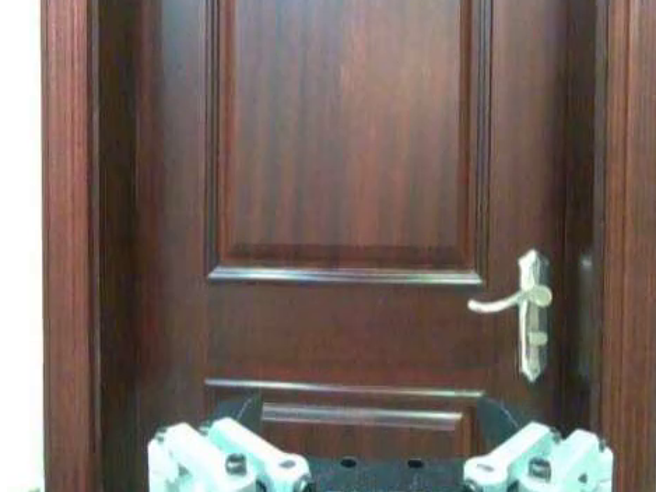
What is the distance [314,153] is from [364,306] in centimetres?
20.1

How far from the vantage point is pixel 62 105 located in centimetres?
66.6

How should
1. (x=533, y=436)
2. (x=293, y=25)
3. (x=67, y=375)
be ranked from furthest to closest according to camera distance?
1. (x=293, y=25)
2. (x=67, y=375)
3. (x=533, y=436)

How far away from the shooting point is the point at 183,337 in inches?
29.82

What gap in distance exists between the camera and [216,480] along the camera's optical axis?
133 millimetres

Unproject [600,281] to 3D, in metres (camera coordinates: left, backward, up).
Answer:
(-0.357, -0.574, -0.035)

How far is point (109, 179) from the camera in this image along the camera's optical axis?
697 millimetres

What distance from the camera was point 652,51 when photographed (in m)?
0.549

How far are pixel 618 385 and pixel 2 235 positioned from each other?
883 mm

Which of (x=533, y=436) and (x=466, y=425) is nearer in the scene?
(x=533, y=436)

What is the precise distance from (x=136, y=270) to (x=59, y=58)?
25.7 cm

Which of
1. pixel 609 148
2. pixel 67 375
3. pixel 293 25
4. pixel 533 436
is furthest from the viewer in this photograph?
pixel 293 25

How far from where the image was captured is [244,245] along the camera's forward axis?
0.745 metres

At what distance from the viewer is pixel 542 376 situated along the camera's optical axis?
67.6 cm

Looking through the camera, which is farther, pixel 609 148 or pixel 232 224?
pixel 232 224

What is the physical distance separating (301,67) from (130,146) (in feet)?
0.953

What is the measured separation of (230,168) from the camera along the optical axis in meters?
0.748

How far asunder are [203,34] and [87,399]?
457mm

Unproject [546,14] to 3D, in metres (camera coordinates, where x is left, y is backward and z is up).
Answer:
(-0.333, -0.676, 0.264)

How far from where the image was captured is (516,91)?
684 mm

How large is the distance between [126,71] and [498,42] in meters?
0.583

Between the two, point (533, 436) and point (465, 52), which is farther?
point (465, 52)

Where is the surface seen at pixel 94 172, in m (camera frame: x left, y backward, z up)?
(0.336, -0.673, 0.080)
